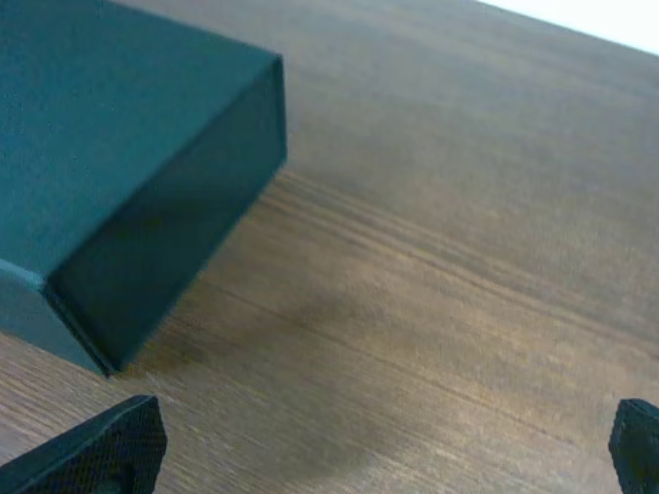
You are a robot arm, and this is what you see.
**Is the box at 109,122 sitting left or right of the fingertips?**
left

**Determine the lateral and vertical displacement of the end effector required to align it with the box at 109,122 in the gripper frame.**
left by 133 mm and up by 36 mm

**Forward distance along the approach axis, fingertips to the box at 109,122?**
about 153 mm

